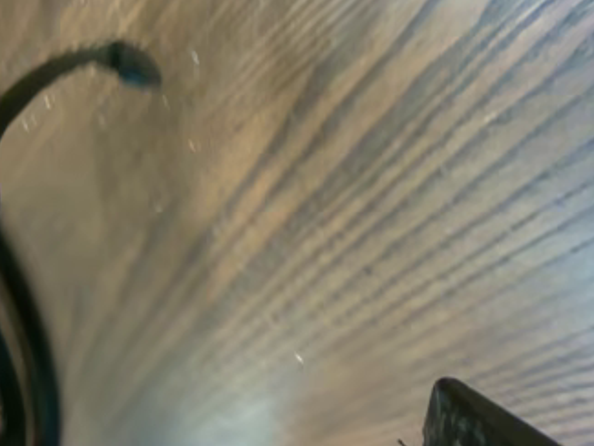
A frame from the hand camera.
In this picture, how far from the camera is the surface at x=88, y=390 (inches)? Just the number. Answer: 13.0
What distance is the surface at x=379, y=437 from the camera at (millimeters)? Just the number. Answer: 251
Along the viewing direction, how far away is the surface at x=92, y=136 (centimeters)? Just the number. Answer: 23.3
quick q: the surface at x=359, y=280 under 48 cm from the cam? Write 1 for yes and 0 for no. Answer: 1
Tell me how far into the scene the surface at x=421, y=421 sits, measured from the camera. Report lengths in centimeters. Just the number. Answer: 23.7
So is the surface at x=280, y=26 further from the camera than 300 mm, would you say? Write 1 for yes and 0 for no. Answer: 0
